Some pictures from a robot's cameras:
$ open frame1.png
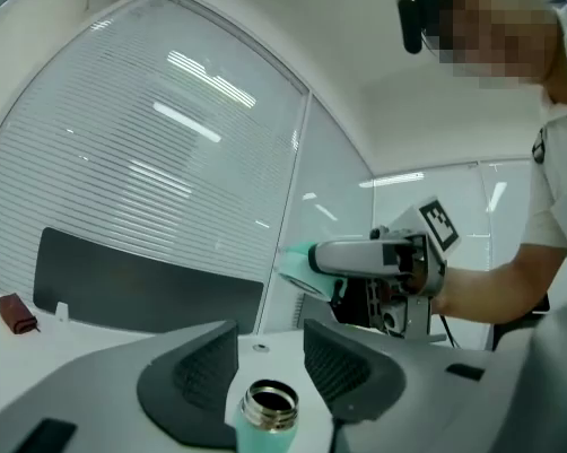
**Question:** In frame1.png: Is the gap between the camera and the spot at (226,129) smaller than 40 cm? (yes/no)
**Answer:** No.

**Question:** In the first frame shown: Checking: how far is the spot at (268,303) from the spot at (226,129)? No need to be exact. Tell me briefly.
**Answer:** Roughly 82 cm in a straight line.

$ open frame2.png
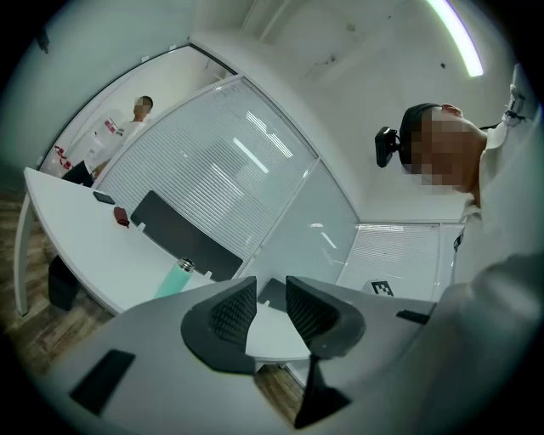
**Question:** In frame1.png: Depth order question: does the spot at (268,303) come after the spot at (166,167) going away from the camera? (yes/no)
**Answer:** Yes.

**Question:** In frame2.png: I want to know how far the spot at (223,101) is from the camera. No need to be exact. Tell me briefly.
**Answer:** That's 88 cm.

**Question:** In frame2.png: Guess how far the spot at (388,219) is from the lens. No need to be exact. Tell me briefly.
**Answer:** Roughly 148 cm.

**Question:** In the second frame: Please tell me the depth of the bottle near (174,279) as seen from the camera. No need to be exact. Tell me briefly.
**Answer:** Estimated at 31 cm.

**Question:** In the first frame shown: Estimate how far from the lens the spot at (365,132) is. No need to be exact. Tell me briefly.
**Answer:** Around 186 cm.

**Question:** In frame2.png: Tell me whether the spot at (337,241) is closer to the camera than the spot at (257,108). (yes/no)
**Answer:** No.

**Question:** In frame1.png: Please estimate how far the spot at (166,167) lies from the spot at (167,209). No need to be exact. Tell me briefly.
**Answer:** About 15 cm apart.

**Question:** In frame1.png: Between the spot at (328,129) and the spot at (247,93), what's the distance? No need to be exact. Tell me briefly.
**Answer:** roughly 74 cm

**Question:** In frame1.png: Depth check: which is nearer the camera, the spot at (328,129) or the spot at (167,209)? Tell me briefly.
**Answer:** Looks like the spot at (167,209).

